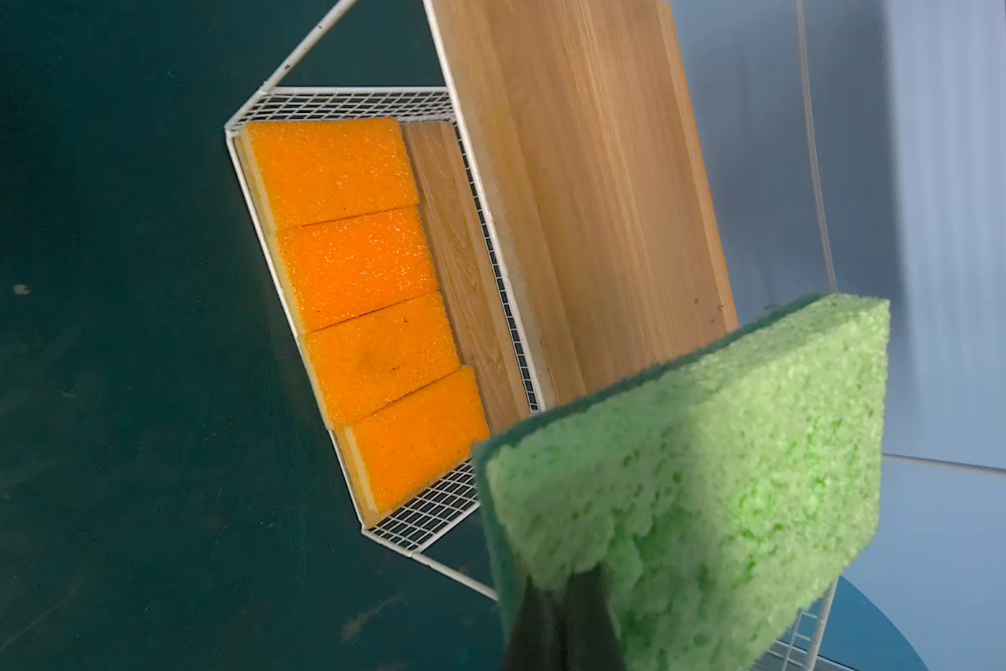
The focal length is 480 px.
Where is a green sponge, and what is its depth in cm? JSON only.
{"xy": [686, 479], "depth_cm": 9.3}
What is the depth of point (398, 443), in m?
0.383
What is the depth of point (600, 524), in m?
0.083
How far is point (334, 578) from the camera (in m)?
0.374
